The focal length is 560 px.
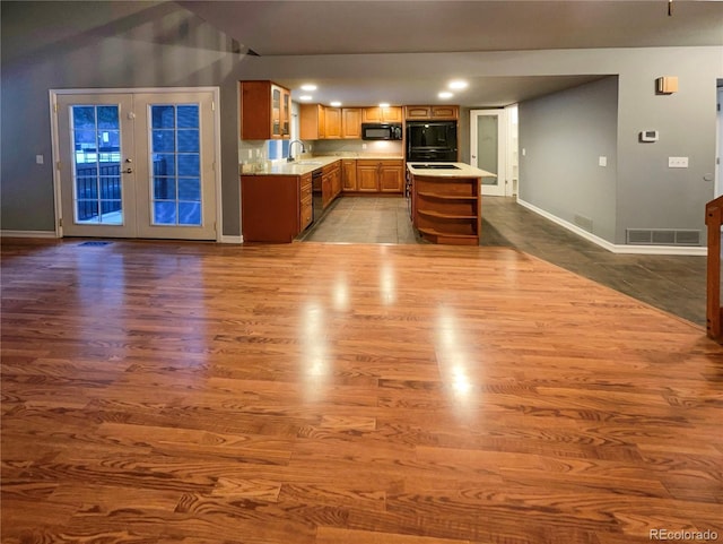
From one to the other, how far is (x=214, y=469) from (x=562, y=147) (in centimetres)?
759

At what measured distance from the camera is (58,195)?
7.46 m

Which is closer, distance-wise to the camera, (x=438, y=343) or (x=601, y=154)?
(x=438, y=343)

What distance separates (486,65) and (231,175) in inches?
132

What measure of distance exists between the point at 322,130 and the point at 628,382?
410 inches

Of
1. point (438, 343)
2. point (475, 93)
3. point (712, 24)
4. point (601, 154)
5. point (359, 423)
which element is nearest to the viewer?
point (359, 423)

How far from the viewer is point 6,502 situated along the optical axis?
183 centimetres

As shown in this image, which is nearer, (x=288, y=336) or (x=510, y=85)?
(x=288, y=336)

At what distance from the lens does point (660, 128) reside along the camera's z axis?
6.28 metres

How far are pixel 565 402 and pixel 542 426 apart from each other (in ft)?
1.00

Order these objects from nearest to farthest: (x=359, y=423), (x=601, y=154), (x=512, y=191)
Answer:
(x=359, y=423) → (x=601, y=154) → (x=512, y=191)

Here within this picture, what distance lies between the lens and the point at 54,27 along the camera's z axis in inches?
280

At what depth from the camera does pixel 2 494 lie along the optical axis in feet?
6.15

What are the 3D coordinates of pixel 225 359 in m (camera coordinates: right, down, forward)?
(-0.76, 0.49, 3.15)

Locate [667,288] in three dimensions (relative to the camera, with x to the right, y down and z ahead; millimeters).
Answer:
(2648, 147, 4863)

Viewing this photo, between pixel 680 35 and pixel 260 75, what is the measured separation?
4.55 metres

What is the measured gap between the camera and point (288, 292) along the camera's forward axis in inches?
184

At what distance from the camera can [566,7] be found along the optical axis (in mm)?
4602

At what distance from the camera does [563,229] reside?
808 cm

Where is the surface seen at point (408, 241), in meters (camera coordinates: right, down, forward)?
(0.60, -0.39, 7.20)

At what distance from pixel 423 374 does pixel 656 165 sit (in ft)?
16.0

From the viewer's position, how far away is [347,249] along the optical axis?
6.63 m

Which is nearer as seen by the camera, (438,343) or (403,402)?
(403,402)
